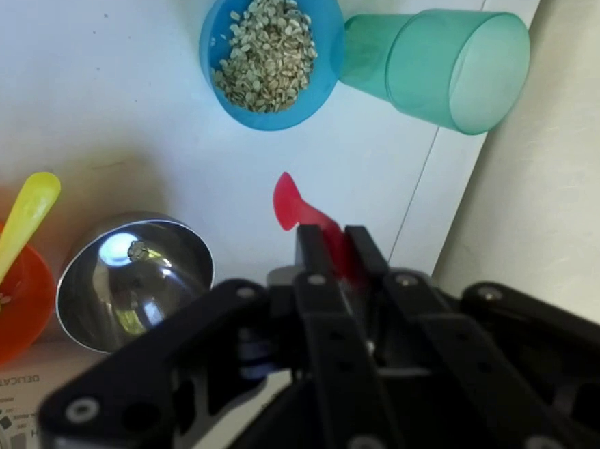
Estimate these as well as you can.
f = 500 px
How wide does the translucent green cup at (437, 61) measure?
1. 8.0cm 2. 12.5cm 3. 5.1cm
1
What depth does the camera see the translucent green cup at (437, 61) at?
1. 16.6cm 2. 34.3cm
2
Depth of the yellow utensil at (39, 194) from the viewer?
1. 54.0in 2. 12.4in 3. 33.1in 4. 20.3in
2
